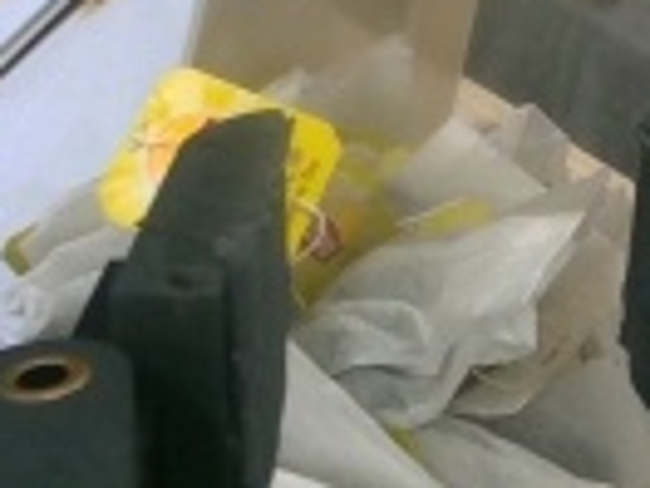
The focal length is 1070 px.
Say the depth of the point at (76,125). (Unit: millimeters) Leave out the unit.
186

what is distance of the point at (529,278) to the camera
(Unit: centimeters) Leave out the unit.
14.6

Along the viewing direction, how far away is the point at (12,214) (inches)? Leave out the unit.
7.3

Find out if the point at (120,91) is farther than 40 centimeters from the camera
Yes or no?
No

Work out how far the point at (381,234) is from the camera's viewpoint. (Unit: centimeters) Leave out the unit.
18.4

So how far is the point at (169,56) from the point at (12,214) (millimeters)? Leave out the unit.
39

